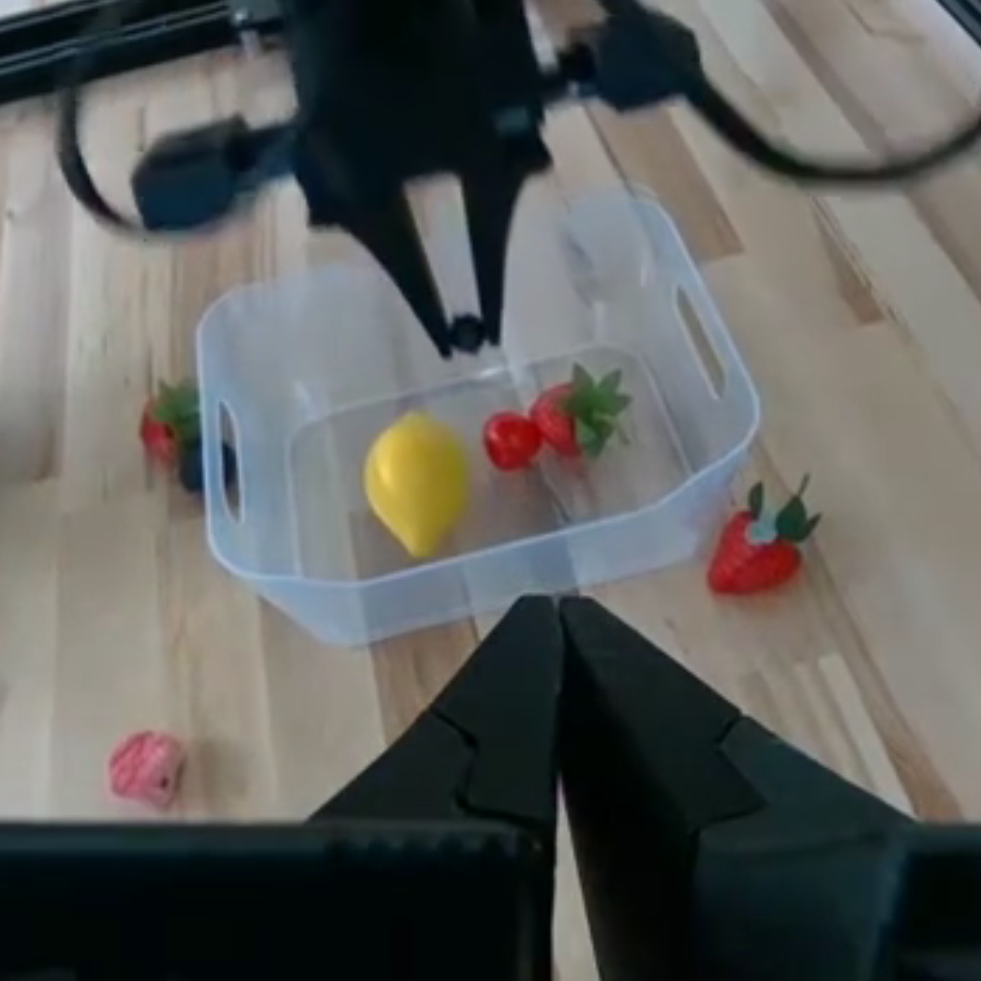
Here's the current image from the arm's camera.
**Any idea how wide the lemon at pixel 414,473 is (cm)? Reply in plain English.**
Measured across, the lemon at pixel 414,473 comes to 4.6 cm.

**What distance separates the lemon at pixel 414,473 from the small red fruit at pixel 515,437 (cm)? Reply in plain English.**
The small red fruit at pixel 515,437 lies at a distance from the lemon at pixel 414,473 of about 5.6 cm.

